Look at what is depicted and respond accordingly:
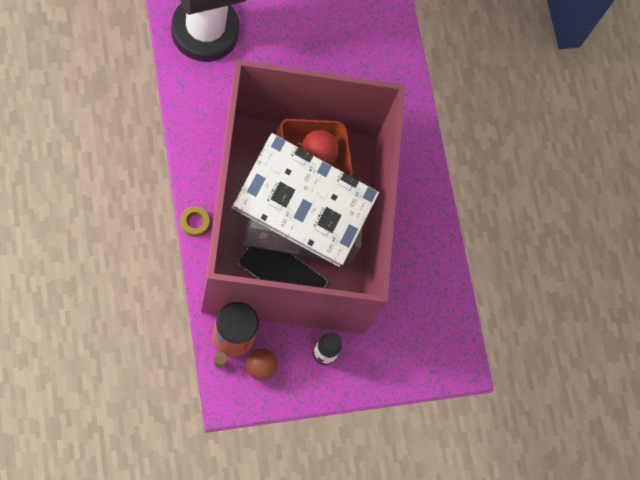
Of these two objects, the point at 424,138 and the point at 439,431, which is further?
the point at 439,431

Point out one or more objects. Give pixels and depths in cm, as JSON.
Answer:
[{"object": "can", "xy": [235, 329], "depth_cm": 212.8}, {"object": "book", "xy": [305, 200], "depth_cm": 214.0}]

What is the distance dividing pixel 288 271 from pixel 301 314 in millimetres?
119

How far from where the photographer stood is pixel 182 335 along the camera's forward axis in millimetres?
3009

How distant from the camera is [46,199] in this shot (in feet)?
10.066

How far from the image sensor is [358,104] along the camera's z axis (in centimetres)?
226.8

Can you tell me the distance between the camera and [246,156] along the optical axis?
7.698ft

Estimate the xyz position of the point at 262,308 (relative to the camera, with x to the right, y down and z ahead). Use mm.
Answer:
(-100, 120, 2176)

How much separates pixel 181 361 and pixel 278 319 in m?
0.811

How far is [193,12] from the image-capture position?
2.221m

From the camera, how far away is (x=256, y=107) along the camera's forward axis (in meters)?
2.322

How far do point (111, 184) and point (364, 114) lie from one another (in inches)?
39.52

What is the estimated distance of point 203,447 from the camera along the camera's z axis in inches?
115.41

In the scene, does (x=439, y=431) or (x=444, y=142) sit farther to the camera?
(x=444, y=142)

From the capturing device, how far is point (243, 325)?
6.996 feet

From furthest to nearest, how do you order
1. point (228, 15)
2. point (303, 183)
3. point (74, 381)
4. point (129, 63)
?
1. point (129, 63)
2. point (74, 381)
3. point (228, 15)
4. point (303, 183)

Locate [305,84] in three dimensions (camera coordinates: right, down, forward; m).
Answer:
(-0.026, -0.276, 2.211)

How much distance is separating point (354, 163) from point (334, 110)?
12.4 cm
